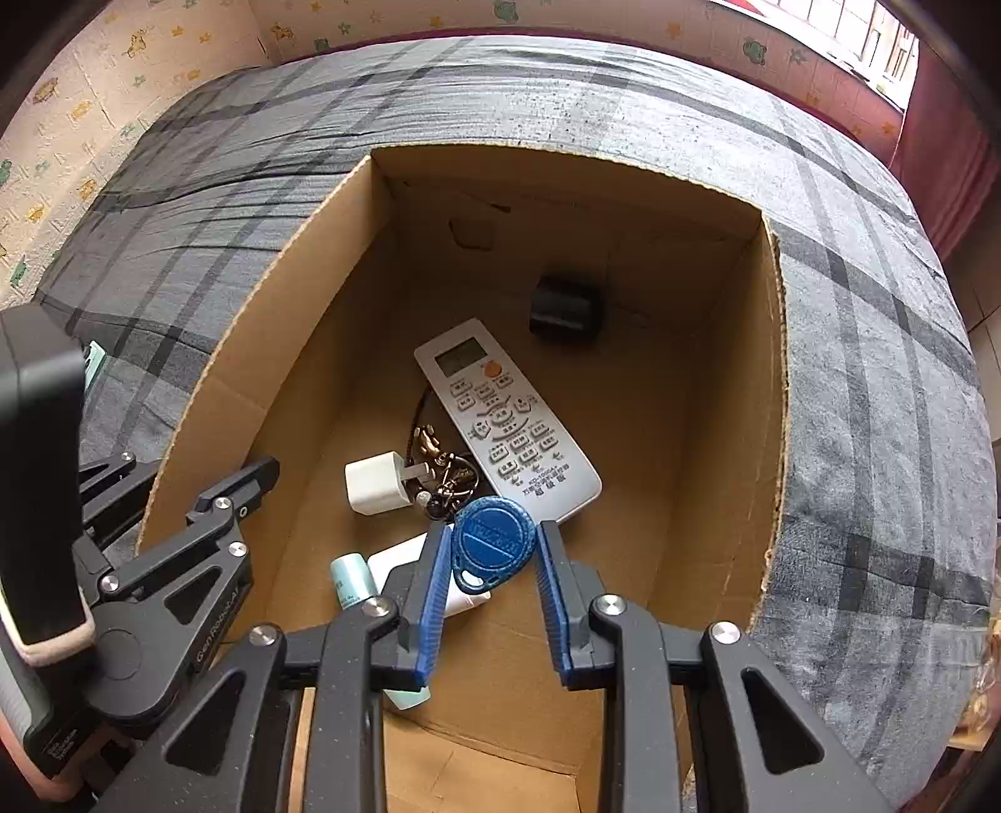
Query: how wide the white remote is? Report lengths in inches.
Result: 1.9 inches
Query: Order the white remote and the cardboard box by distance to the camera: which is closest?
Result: the cardboard box
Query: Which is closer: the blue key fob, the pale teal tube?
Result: the blue key fob
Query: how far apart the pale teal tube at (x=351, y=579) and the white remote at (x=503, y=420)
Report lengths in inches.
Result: 4.5 inches
